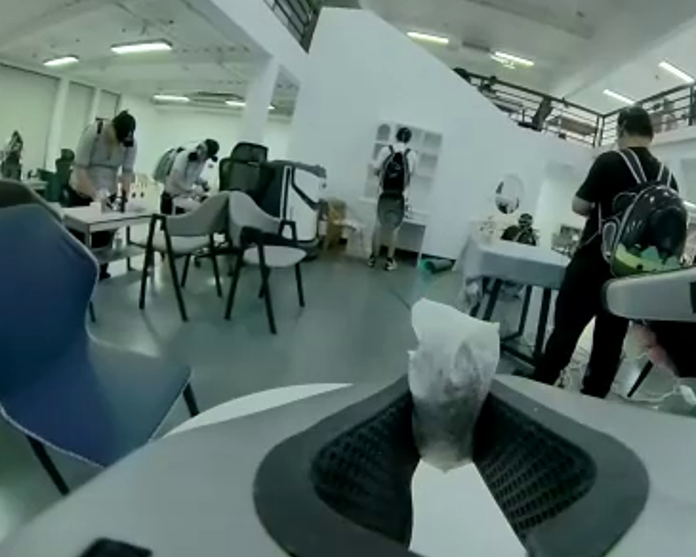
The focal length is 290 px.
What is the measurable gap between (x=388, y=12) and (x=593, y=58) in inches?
257.06

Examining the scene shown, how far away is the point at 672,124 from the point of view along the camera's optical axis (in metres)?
2.68

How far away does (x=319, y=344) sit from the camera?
2111mm

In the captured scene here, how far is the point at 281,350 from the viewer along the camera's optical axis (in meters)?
1.99

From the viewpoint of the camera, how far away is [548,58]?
19.416 ft

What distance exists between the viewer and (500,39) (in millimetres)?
6055

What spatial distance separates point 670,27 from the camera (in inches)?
74.00

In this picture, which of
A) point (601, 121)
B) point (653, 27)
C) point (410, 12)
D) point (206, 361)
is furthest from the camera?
point (410, 12)

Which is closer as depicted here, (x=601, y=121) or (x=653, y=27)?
(x=653, y=27)

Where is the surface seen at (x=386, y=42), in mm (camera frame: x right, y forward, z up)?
(380, 3946, 3957)

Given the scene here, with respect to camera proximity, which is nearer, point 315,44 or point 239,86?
point 315,44

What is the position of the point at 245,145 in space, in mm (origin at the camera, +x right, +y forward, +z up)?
(-1007, 2579, 1177)

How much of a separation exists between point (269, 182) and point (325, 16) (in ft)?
12.51

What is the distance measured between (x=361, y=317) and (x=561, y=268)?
168.9cm

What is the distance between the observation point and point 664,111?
2.74 meters

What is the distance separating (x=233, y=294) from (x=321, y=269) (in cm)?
159.0

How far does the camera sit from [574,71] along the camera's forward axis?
5661mm

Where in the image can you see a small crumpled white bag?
(450, 372)
